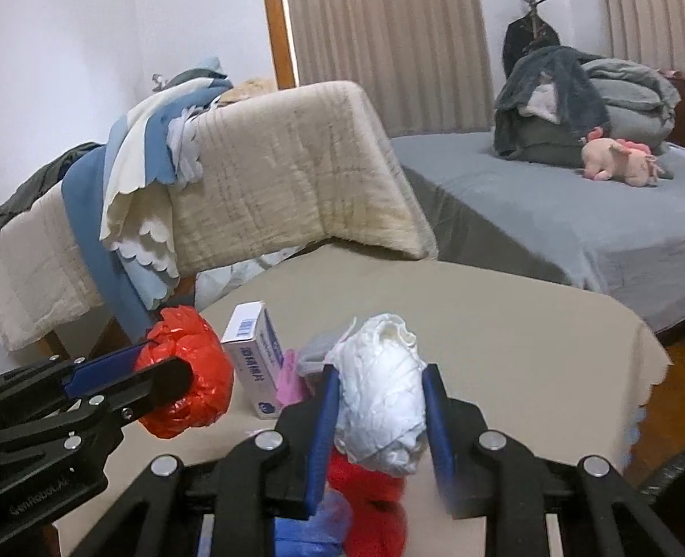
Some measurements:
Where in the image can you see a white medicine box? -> x=258, y=367
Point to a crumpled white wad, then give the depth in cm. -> x=383, y=396, 10cm
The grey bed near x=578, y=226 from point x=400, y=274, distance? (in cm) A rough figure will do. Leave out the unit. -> 44
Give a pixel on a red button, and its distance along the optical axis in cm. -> Not in this picture
